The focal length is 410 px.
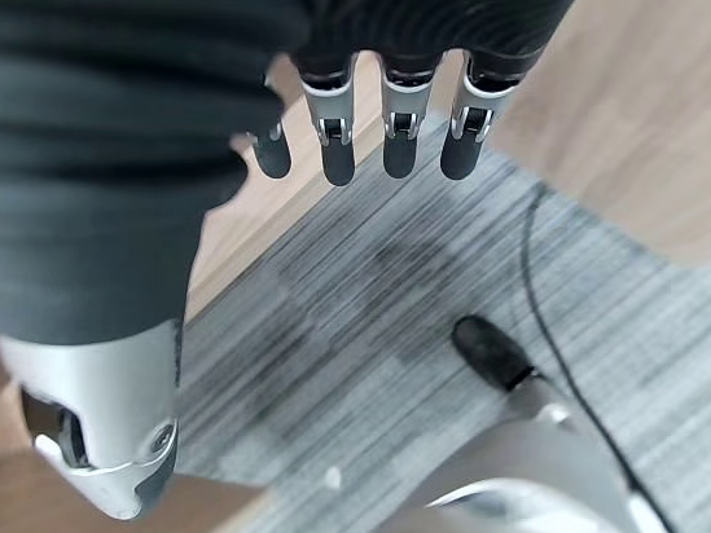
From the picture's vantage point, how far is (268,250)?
0.69 metres

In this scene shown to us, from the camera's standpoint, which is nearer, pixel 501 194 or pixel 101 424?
pixel 101 424

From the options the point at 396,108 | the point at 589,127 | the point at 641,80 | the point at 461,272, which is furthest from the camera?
the point at 461,272

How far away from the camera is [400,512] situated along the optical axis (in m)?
0.25

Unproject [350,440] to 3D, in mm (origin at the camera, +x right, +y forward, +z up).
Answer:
(-9, 627, -265)

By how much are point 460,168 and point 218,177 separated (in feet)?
0.42

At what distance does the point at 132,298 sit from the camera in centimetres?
6.6

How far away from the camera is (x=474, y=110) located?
142mm

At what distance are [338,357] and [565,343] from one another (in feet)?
1.05

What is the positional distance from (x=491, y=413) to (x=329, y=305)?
0.918 feet

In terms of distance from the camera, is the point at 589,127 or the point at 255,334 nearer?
the point at 589,127

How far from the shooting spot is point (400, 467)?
23.97 inches

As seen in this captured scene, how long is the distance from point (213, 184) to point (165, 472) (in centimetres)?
9.4

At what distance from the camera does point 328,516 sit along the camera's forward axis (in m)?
0.62

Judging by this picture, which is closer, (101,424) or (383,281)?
(101,424)

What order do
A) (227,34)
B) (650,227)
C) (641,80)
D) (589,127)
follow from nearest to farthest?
1. (227,34)
2. (641,80)
3. (589,127)
4. (650,227)

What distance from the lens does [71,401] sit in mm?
75

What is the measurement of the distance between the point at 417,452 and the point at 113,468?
57.9cm

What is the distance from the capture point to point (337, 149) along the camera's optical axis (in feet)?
0.53

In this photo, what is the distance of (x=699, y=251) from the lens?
19.26 inches

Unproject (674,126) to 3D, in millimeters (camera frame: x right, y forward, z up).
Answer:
(258, 360, 115)

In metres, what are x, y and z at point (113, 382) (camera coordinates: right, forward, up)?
(-0.047, 0.076, -0.022)

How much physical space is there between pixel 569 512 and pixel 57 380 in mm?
246
